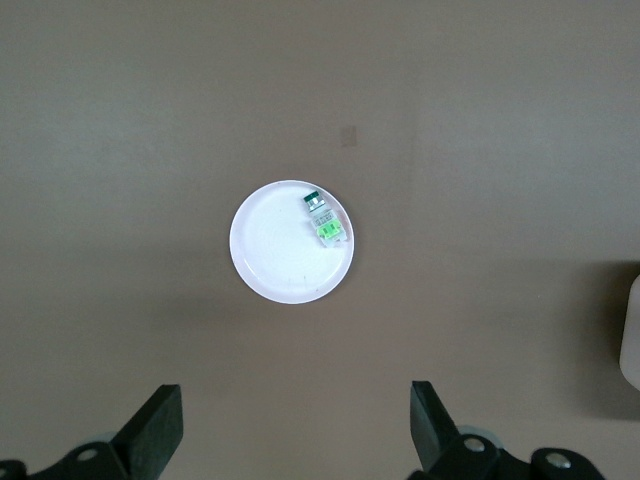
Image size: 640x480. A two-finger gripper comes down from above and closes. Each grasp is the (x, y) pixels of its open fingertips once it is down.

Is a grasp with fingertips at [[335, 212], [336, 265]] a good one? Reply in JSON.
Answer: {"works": false, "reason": "too_narrow"}

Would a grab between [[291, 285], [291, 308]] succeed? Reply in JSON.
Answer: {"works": true}

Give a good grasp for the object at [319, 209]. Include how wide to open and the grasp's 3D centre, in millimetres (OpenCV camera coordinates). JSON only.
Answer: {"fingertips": [[237, 201], [255, 215]], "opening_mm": 34, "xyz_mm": [-115, -54, 580]}

